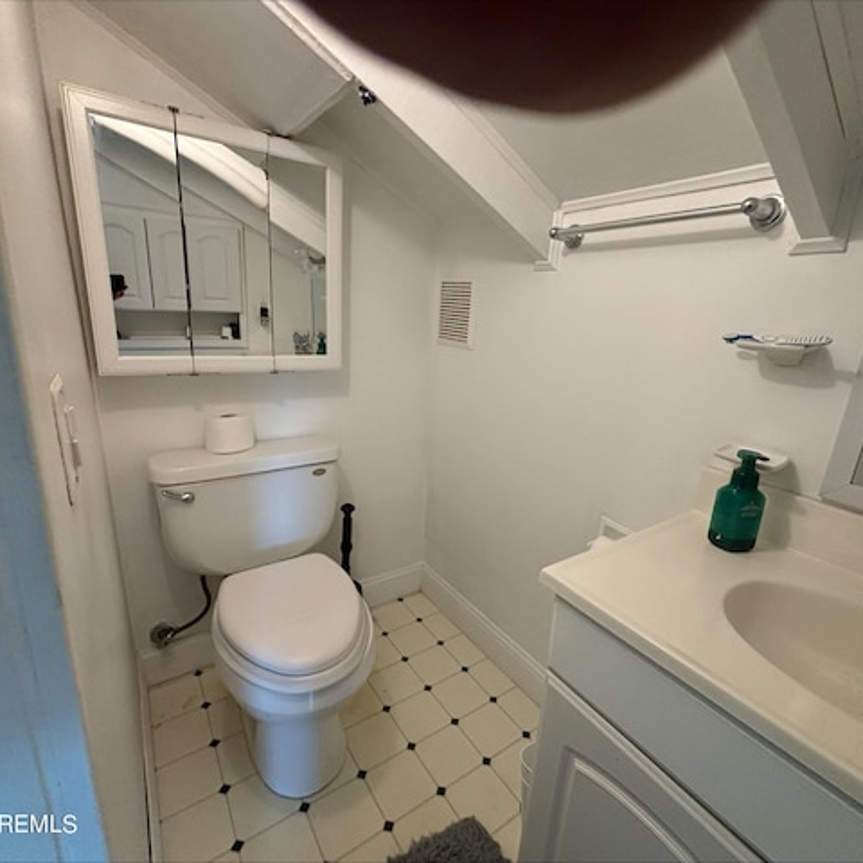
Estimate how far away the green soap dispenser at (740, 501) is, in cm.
83.3
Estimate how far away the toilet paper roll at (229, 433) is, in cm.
132.3
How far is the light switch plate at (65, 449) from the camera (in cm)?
56.7
